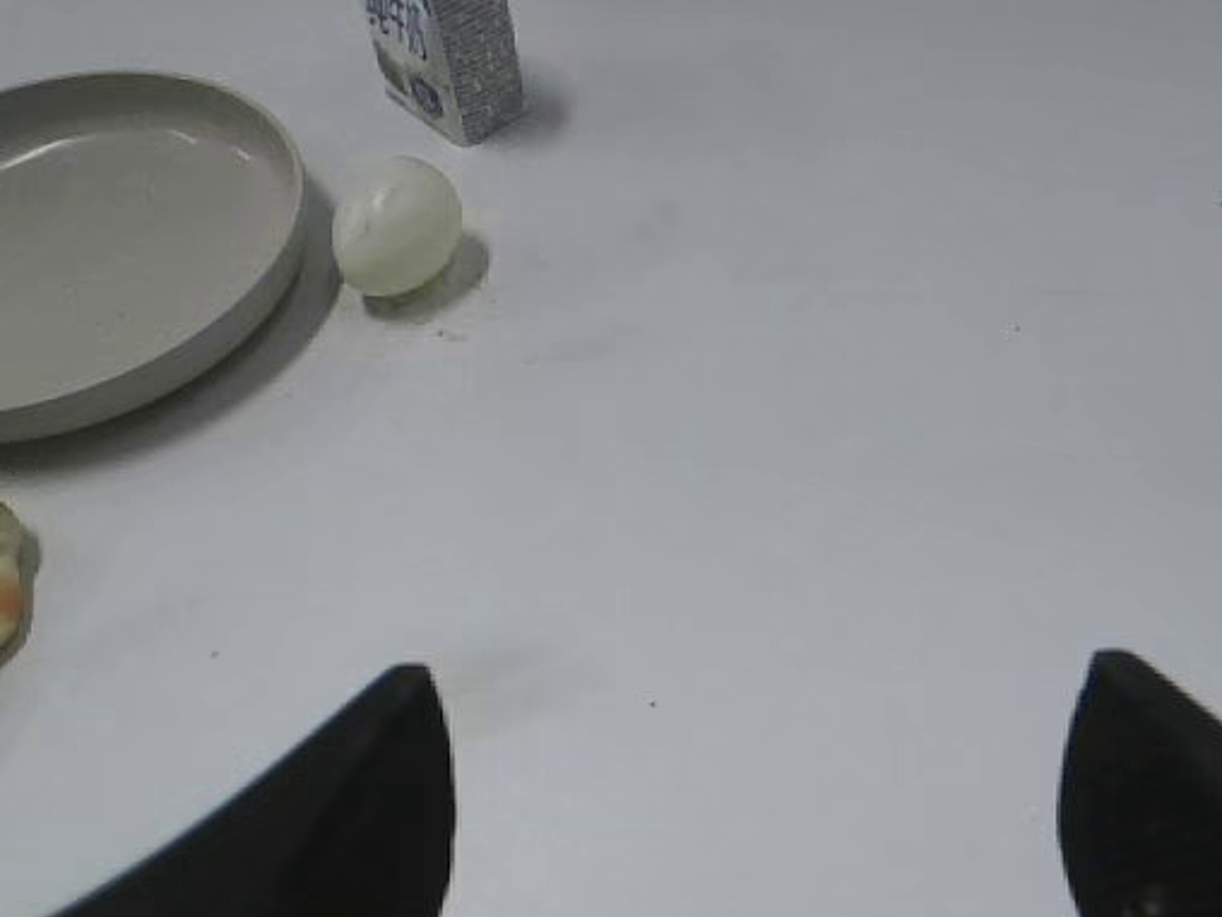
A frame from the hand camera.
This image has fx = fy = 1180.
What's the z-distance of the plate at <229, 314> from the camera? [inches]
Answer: roughly 17.5 inches
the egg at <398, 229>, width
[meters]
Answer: roughly 0.048 meters
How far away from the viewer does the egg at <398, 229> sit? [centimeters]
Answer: roughly 45.1 centimeters
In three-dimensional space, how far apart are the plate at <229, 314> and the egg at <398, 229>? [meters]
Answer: roughly 0.069 meters
